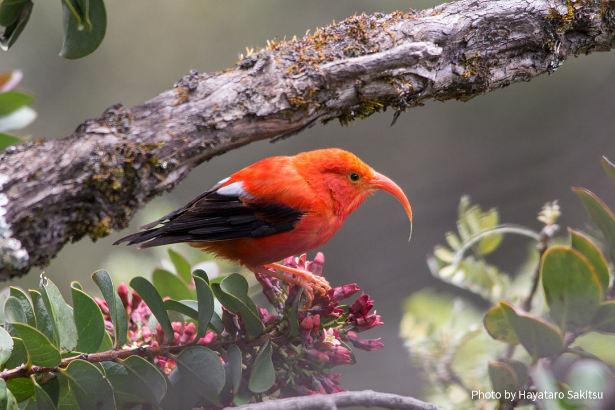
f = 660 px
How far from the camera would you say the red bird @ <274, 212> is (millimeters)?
332 millimeters, roughly.

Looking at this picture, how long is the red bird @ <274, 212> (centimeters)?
It's 14.5 centimeters long.

